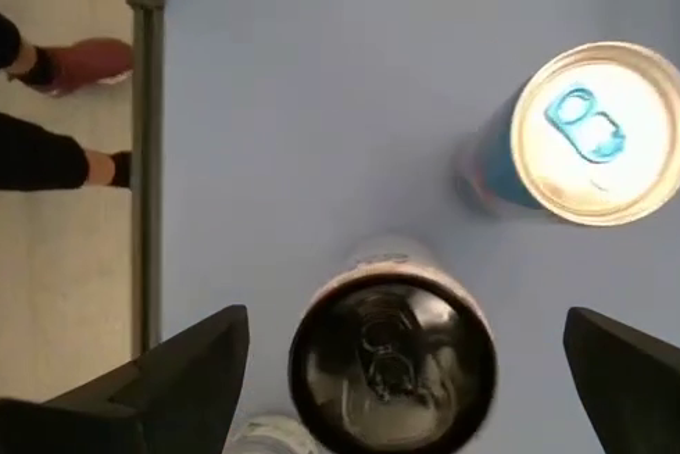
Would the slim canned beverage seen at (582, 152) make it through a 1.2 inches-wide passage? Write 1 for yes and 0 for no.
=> 0
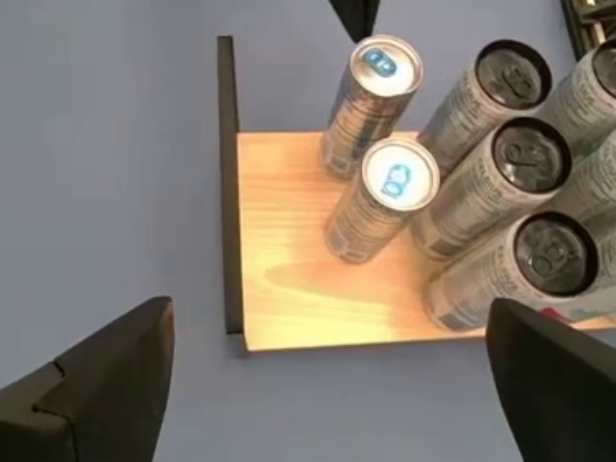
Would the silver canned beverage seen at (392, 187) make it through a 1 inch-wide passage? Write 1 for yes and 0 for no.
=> 0
